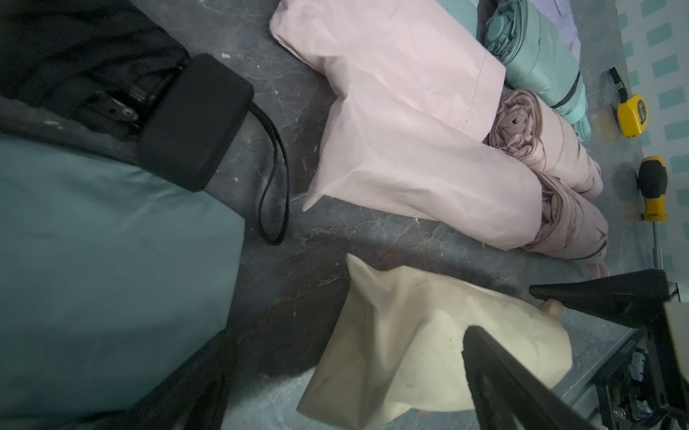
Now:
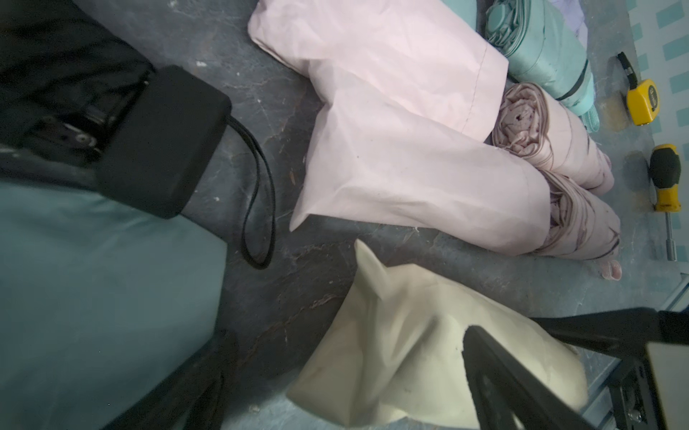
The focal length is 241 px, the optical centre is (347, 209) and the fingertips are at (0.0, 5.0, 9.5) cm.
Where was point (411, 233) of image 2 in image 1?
[412, 224]
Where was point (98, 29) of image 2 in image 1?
[143, 17]
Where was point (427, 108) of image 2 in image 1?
[430, 107]
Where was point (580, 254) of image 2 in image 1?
[569, 252]
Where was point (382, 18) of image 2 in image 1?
[390, 23]
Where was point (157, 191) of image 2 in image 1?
[189, 164]
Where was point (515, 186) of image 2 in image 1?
[509, 182]
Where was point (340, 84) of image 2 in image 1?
[353, 78]
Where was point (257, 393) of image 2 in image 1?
[266, 362]
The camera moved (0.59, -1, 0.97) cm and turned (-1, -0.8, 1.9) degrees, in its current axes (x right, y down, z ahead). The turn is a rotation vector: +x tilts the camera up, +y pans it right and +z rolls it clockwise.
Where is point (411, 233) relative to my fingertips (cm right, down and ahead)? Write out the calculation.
Match in image 1: (412, 224)
Lens distortion: small
With the camera's turn undone = (412, 224) rotated by (1, 0.8, -1.9) degrees = (416, 218)
Disparity in y = 218 − 233 = -15 px
Pixels from centre = 218 − 209 = 9 px
Depth = (focal length × move down − pixels from centre × move ahead) / disparity = (241 × (-1) − 9 × 0.97) / (-15) = (-241 − 8.73) / (-15) = -249.73 / (-15) = 16.6 cm
Right of the camera = (x − centre x) × depth / focal length = (411 − 347) × 16.6 / 241 = 4.4 cm
Down from the camera = (y − centre y) × depth / focal length = (233 − 209) × 16.6 / 241 = 1.7 cm
From the fingertips = (right, down, depth) − fingertips = (4.4, 1.7, 16.6) − (0.0, 5.0, 9.5) = (4.4, -3.3, 7.1) cm
Between the fingers? no
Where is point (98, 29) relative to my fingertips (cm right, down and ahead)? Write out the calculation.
Match in image 1: (143, 17)
Lens distortion: small
With the camera's turn undone = (143, 17) rotated by (1, 0.8, -1.9) degrees = (140, 19)
Disparity in x = 140 − 98 = 42 px
Pixels from centre = 140 − 347 = -207 px
Depth = (focal length × move right − pixels from centre × move ahead) / disparity = (241 × 0.59 − (-207) × 0.97) / 42 = (142.19 − (-200.79)) / 42 = 342.98 / 42 = 8.2 cm
Right of the camera ≈ -8.5 cm
Down from the camera ≈ -5.7 cm
From the fingertips = (right, down, depth) − fingertips = (-8.5, -5.7, 8.2) − (0.0, 5.0, 9.5) = (-8.5, -10.7, -1.3) cm
Between the fingers? no
